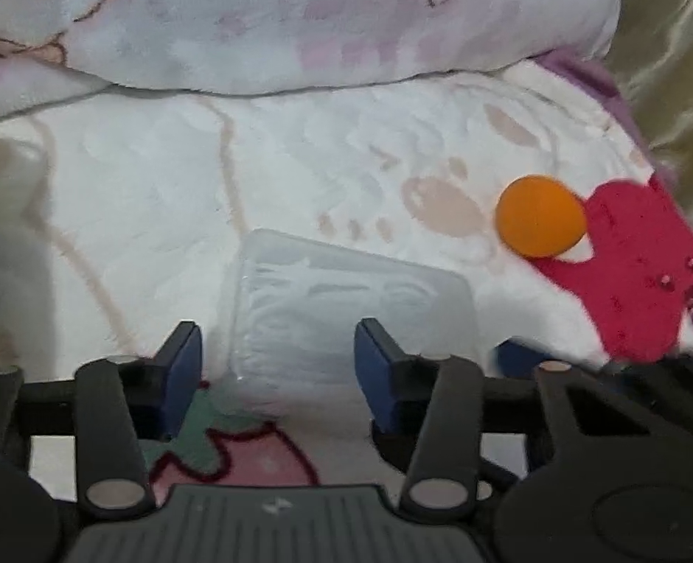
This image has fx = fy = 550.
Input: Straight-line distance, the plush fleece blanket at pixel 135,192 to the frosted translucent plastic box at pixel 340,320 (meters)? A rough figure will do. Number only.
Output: 0.09
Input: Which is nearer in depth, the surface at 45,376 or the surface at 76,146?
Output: surface at 45,376
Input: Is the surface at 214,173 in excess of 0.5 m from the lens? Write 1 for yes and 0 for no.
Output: 0
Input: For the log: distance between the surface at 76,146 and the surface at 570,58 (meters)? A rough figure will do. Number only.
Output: 0.33
